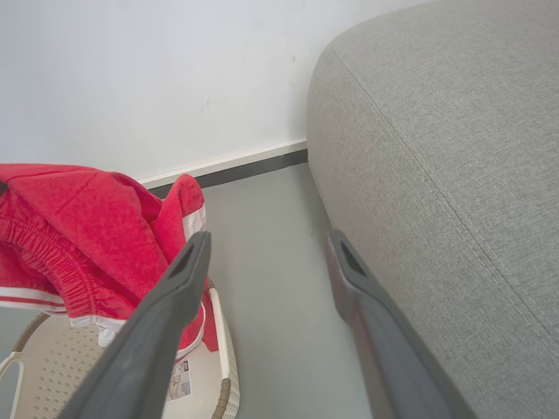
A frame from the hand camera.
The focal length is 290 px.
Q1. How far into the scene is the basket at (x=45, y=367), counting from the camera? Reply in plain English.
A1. The estimated depth of the basket at (x=45, y=367) from the camera is 39.7 cm.

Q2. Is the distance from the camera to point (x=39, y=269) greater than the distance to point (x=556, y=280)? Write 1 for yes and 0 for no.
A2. 1

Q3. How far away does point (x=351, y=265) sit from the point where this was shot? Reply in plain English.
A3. The photo places point (x=351, y=265) at a depth of 10.0 cm.

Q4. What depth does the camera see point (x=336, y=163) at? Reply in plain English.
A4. The estimated depth of point (x=336, y=163) from the camera is 37.6 cm.

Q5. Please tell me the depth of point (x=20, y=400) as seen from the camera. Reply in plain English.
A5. Measured from the camera, point (x=20, y=400) is 34.7 cm away.

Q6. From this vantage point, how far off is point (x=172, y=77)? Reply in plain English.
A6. Looking through the camera, point (x=172, y=77) is about 55.0 cm away.

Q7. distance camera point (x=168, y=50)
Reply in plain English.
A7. The camera sees point (x=168, y=50) at a depth of 51.7 cm.

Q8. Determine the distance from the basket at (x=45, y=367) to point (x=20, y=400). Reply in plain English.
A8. The basket at (x=45, y=367) and point (x=20, y=400) sit about 5.4 cm from each other.

